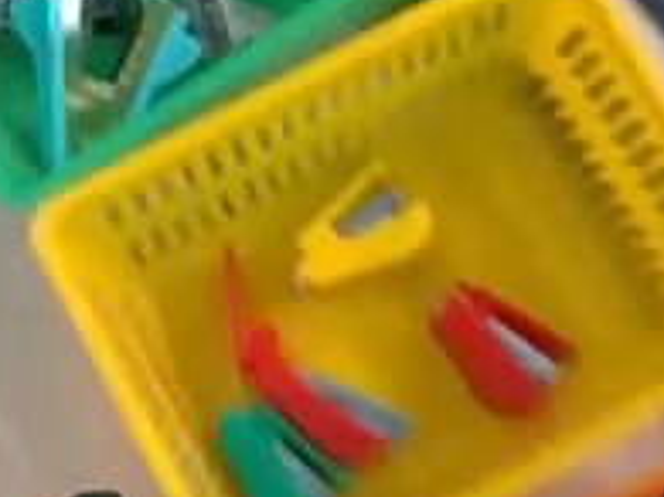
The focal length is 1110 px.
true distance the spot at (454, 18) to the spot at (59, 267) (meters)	0.116
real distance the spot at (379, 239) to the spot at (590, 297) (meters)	0.064
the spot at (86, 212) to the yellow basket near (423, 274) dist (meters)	0.100
